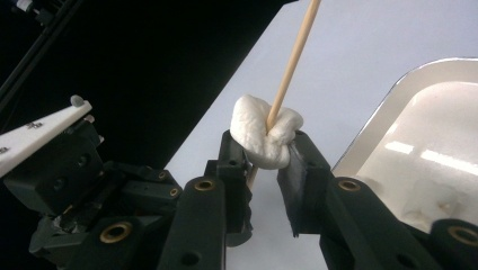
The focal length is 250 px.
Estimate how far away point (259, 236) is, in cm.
23.4
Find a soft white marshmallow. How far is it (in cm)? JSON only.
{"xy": [264, 144], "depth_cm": 9.3}
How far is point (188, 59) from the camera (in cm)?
90.1
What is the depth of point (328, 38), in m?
0.32
